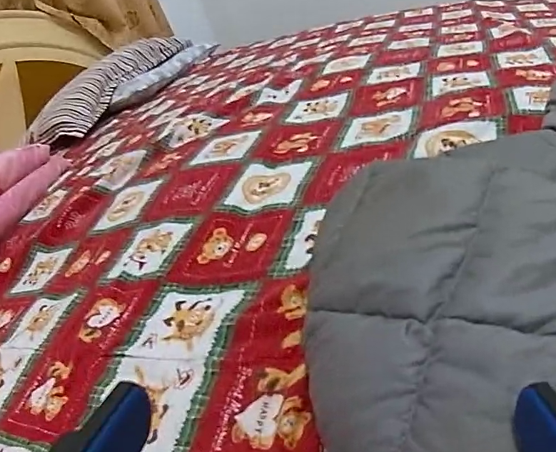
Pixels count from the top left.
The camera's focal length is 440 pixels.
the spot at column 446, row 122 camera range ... 407 millimetres
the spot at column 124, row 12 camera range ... 1574 millimetres
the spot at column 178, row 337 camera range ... 305 millimetres
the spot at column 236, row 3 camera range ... 2149 millimetres
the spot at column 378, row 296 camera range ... 158 millimetres
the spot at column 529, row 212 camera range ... 154 millimetres
